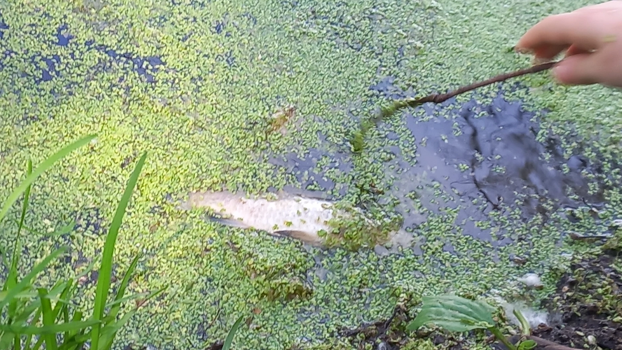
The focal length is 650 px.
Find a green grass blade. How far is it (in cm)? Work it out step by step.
Location: (15, 259)
Endpoints: (15, 349), (28, 160)
Size in pixels = √((28 - 15)² + (349 - 160)²) = 189 px
Actual size ≈ 14.6 cm
Depth = focal length · actual size / size in pixels = 650 · 14.6 / 189 = 50.2 cm
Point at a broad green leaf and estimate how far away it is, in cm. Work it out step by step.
Location: (453, 314)
Endpoints: (418, 313), (491, 314)
Size in pixels = √((491 - 418)² + (314 - 313)²) = 73 px
Actual size ≈ 6.8 cm
Depth = focal length · actual size / size in pixels = 650 · 6.8 / 73 = 60.5 cm
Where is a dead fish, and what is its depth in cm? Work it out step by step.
Location: (279, 215)
Endpoints: (187, 200), (410, 235)
Size in pixels = √((410 - 187)² + (235 - 200)²) = 226 px
Actual size ≈ 26.2 cm
Depth = focal length · actual size / size in pixels = 650 · 26.2 / 226 = 75.4 cm
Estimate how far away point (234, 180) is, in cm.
78.0
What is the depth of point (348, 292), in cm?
71.4
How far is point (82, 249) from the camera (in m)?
0.734
